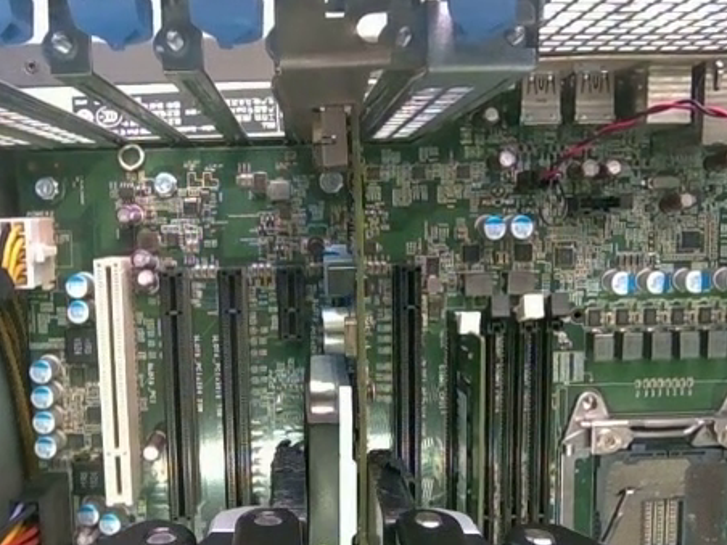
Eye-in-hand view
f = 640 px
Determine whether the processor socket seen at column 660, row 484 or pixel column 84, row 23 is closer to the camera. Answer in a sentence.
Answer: In the depth comparison of the processor socket seen at column 660, row 484 and pixel column 84, row 23, the closer one is pixel column 84, row 23.
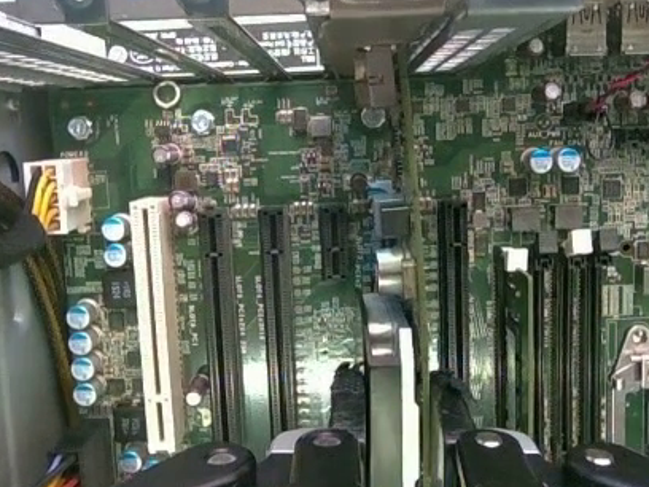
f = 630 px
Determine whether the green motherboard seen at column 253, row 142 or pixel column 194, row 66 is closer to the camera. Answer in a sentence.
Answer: In the depth comparison of the green motherboard seen at column 253, row 142 and pixel column 194, row 66, the closer one is pixel column 194, row 66.
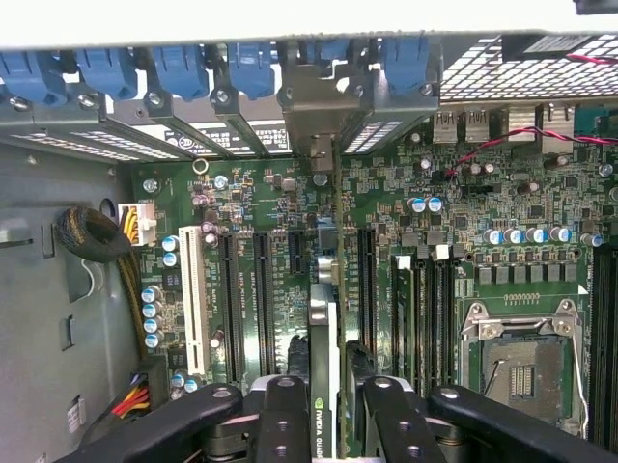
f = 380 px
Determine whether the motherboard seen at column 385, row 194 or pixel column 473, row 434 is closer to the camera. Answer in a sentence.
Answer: In the depth comparison of the motherboard seen at column 385, row 194 and pixel column 473, row 434, the closer one is pixel column 473, row 434.
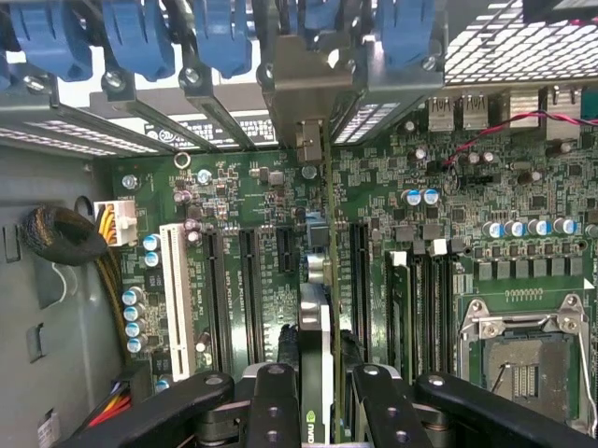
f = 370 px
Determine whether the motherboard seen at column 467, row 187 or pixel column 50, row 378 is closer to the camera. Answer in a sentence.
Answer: In the depth comparison of the motherboard seen at column 467, row 187 and pixel column 50, row 378, the closer one is pixel column 50, row 378.
